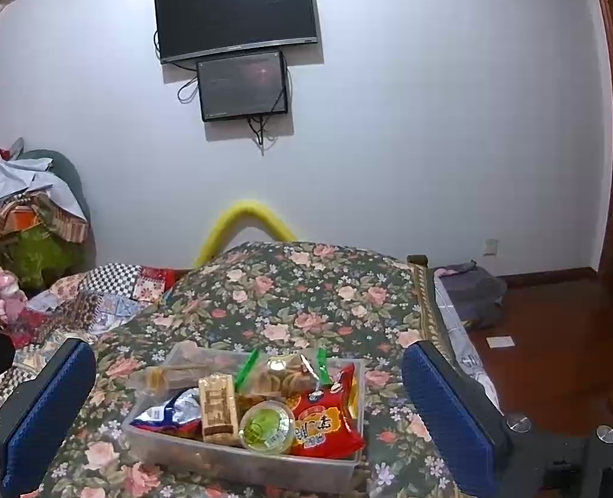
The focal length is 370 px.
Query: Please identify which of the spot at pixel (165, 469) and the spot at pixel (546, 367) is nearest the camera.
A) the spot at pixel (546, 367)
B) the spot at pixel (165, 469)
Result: B
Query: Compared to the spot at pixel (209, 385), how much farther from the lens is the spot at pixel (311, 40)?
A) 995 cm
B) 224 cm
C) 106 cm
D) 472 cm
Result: C
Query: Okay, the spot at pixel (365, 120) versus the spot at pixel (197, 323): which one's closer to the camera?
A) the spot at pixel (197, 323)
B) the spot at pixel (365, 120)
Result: A
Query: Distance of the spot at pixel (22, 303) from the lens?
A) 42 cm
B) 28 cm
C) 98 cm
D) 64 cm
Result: C
